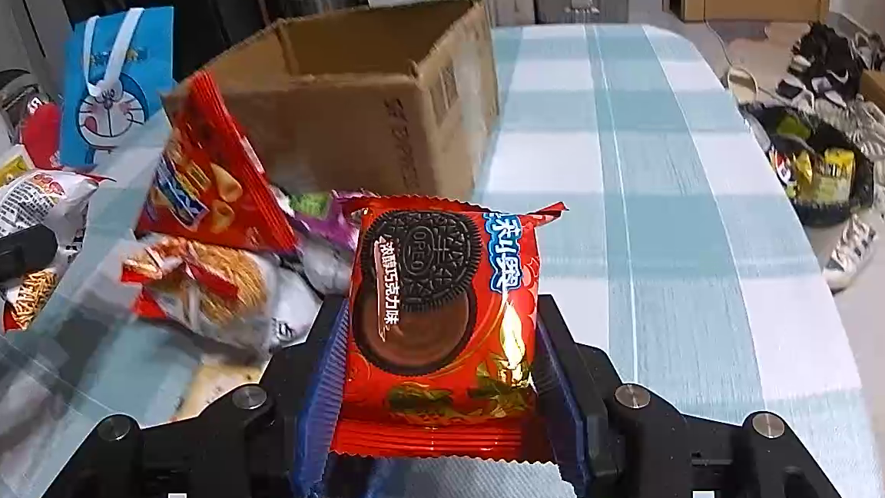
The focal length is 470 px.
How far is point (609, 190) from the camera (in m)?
0.289
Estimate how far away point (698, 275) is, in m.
0.222
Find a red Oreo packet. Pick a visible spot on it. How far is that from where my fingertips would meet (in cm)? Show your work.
Where the fingertips would meet: at (442, 324), depth ≈ 12.9 cm
Red Oreo packet: at (444, 276), depth ≈ 11.6 cm
Ahead = object depth - fingertip depth = 11.6 - 12.9 = -1.3 cm
Right of the fingertips ≈ 0.0 cm
Down from the fingertips ≈ -1.6 cm
Total distance = √(ahead² + right² + down²) = √((-1.3)² + 0.0² + (-1.6)²) = 2.1 cm
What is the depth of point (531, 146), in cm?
34.3
